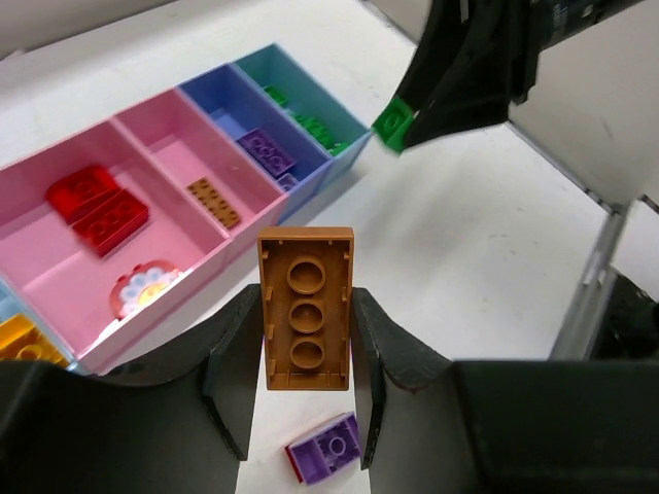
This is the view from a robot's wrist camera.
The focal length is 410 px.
Prompt: if the fingers only open to 6.6 cm, is the red lego at (110,223) narrow enough for them?
a. Yes
b. No
Response: a

Prompt: Which side of the image would the red lego at (110,223) move toward on its way to the orange lego at (305,262), the left or the right?
a. right
b. left
Response: a

Prompt: If the robot picked up the orange lego at (305,262) and set it down at the red lego at (110,223), would the object move farther from the camera or closer to the camera?
a. closer
b. farther
Response: b

